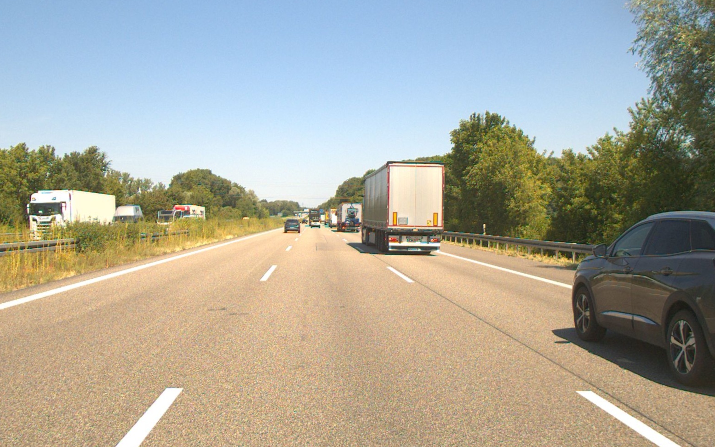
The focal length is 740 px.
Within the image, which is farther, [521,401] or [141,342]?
[141,342]

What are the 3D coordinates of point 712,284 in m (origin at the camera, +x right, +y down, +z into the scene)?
(3.24, 0.53, 6.90)

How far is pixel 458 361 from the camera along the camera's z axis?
8176mm

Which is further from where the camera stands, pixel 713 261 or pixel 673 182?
pixel 673 182

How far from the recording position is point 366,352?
8571 millimetres

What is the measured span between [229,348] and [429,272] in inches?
565

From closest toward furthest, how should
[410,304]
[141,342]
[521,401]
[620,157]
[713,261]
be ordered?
[521,401]
[713,261]
[141,342]
[410,304]
[620,157]

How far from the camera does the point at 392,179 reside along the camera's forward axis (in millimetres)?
31922

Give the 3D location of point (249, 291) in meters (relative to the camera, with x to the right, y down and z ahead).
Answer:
(-2.26, 1.36, 15.54)

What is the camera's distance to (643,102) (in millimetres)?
28162

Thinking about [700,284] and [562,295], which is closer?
[700,284]

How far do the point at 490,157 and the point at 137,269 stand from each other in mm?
35580

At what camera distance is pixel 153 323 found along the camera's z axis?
34.8 ft

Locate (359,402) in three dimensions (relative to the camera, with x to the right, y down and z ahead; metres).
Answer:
(0.02, 1.44, 6.31)

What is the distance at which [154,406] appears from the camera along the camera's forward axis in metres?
5.87

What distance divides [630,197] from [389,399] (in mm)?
26022

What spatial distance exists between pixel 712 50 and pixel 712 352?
1817cm

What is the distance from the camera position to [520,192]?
4813cm

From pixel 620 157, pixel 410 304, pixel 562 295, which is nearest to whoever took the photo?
pixel 410 304

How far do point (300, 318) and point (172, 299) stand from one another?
3488 millimetres

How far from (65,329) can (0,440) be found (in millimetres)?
5057

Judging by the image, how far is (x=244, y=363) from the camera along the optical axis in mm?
7779

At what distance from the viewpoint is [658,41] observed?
23.6 m
